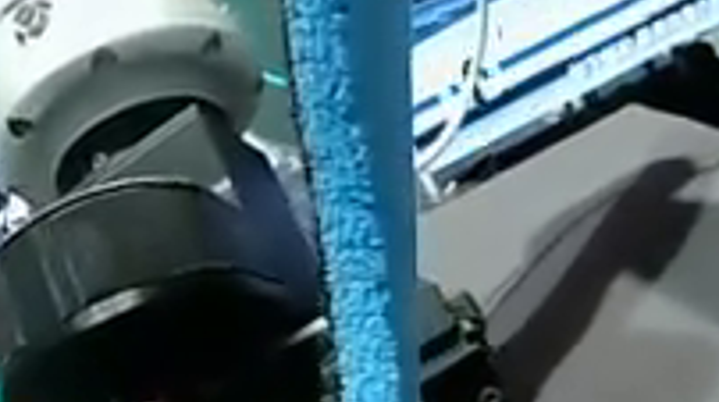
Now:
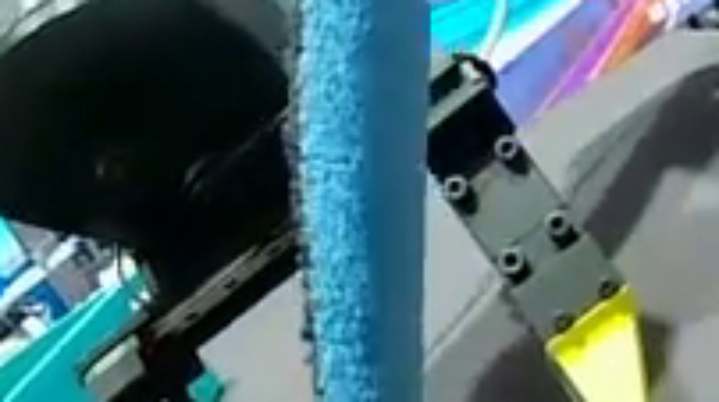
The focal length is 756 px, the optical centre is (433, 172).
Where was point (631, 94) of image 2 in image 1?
[591, 174]
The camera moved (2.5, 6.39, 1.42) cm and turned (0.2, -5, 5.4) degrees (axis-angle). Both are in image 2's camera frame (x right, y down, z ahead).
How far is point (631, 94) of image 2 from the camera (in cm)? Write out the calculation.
Same point in image 1: (591, 174)
Lens distortion: small
Without the rotation = (591, 174) rotated by (-0.2, 5, -5.4) degrees = (661, 158)
Disparity in y = 158 - 94 = 64 px
Pixels from centre = 158 - 172 = -14 px
Depth = (focal length * move down - pixels from centre * move ahead) / disparity = (756 * 6.39 - (-14) * 1.42) / 64 = (4830.84 - (-19.88)) / 64 = 4850.72 / 64 = 75.8 cm
